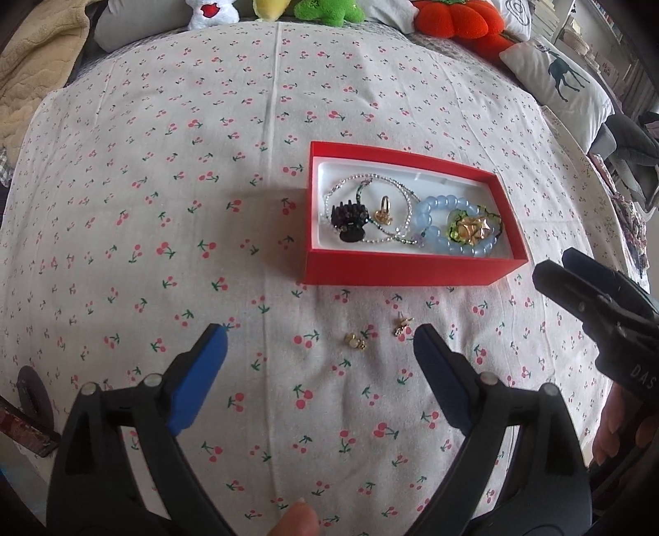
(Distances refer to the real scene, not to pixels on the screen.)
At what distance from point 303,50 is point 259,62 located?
69 millimetres

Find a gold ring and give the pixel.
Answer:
[382, 212]

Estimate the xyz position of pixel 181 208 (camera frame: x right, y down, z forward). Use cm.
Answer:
(-11.7, -4.3, 19.0)

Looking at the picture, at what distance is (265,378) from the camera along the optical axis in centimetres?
15.5

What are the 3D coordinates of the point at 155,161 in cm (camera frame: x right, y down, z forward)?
(-16.9, -10.2, 20.8)

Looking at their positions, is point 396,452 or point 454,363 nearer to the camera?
point 454,363

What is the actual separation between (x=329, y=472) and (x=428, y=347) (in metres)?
0.121

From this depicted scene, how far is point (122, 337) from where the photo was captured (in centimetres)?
14.5

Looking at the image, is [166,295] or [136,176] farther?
[136,176]

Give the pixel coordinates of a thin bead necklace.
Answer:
[362,180]

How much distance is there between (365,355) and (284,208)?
134mm

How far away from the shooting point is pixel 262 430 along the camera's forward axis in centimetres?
13.8

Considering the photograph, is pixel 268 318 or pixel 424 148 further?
pixel 424 148

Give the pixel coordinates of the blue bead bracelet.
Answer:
[442,225]

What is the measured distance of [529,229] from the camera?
0.791 feet

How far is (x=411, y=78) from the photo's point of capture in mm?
307

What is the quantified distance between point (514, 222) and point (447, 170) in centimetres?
7.6

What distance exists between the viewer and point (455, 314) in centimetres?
19.1

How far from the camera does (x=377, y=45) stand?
11.97 inches

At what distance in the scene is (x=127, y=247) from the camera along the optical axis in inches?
6.68
